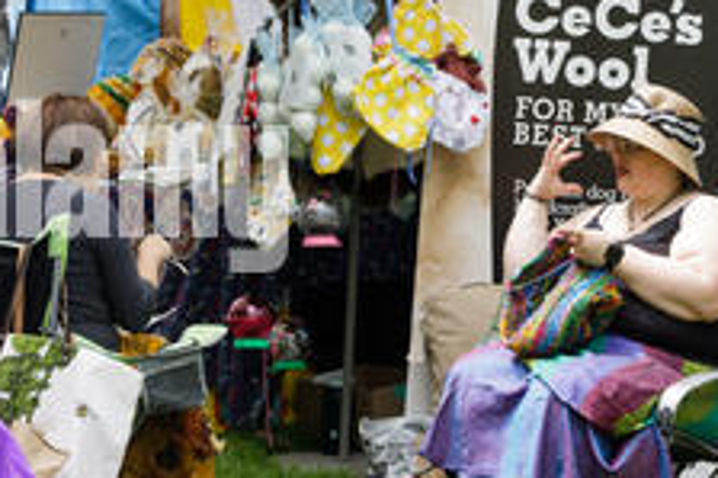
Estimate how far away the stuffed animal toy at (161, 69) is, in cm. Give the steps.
Opposite edges: (178, 38), (162, 107)
Real size ≈ 28.2 cm
Size in pixels = √((178 - 162)² + (107 - 38)²) = 71 px
Focal length ≈ 1750 px
Depth = focal length × real size / size in pixels = 1750 × 28.2 / 71 = 695.1 cm
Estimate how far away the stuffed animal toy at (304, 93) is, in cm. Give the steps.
Opposite edges: (313, 32), (294, 139)
Real size ≈ 34.6 cm
Size in pixels = √((313 - 294)² + (139 - 32)²) = 109 px
Depth = focal length × real size / size in pixels = 1750 × 34.6 / 109 = 555.5 cm
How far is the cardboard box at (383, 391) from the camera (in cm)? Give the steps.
Opposite edges: (380, 364), (380, 417)
Real size ≈ 18.5 cm
Size in pixels = 417 - 364 = 53 px
Depth = focal length × real size / size in pixels = 1750 × 18.5 / 53 = 610.8 cm
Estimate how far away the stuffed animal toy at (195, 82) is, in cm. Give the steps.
Opposite edges: (202, 44), (202, 120)
Real size ≈ 28.7 cm
Size in pixels = 120 - 44 = 76 px
Depth = focal length × real size / size in pixels = 1750 × 28.7 / 76 = 660.9 cm
